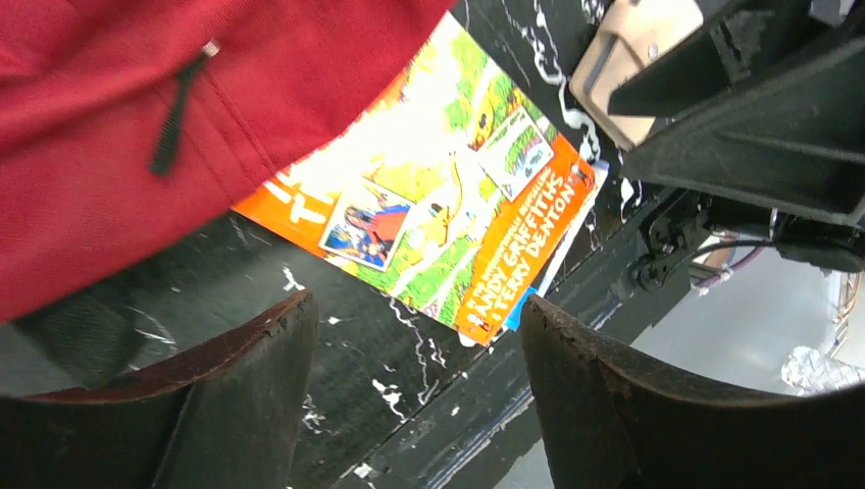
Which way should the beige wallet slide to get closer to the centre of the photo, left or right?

left

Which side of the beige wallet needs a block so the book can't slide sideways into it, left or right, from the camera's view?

left

